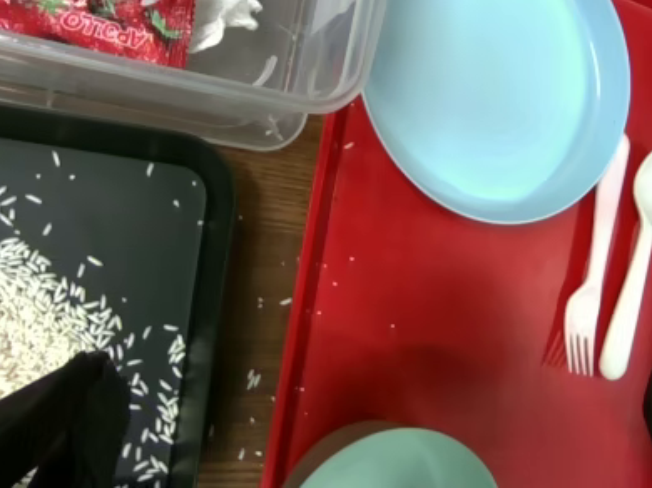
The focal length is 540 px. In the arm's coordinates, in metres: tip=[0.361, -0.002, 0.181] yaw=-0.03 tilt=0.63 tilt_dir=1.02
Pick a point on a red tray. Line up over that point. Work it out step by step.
Red tray: pixel (432, 293)
Spot straight below the gripper: (252, 282)
Error right in the picture ≈ 0.100 m
Error up in the picture ≈ -0.008 m
Picture right, in the arm's axes = (cos(yaw), sin(yaw)) = (cos(-0.03), sin(-0.03)) = (1.000, -0.030)
Picture up, in the arm's axes = (-sin(yaw), cos(yaw)) = (0.030, 1.000)
Move = error right × picture right + error up × picture up = 0.100 × (1.000, -0.030) + (-0.008) × (0.030, 1.000) = (0.100, -0.011) m
New position = tip + move = (0.361, -0.002) + (0.100, -0.011) = (0.461, -0.013) m
Distance to move = √(0.100² + (-0.011)²) = 0.101 m
Lined up to begin with (within 0.02 m)? 0.101 ≥ 0.02, so no
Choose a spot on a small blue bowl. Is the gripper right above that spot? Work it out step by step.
Small blue bowl: pixel (499, 92)
Spot straight below the gripper: (252, 282)
Error right in the picture ≈ 0.142 m
Error up in the picture ≈ 0.112 m
Picture right, in the arm's axes = (cos(yaw), sin(yaw)) = (cos(-0.03), sin(-0.03)) = (1.000, -0.030)
Picture up, in the arm's axes = (-sin(yaw), cos(yaw)) = (0.030, 1.000)
Move = error right × picture right + error up × picture up = 0.142 × (1.000, -0.030) + 0.112 × (0.030, 1.000) = (0.145, 0.108) m
New position = tip + move = (0.361, -0.002) + (0.145, 0.108) = (0.506, 0.106) m
Distance to move = √(0.145² + 0.108²) = 0.181 m
Lined up (within 0.02 m)? 0.181 ≥ 0.02, so no
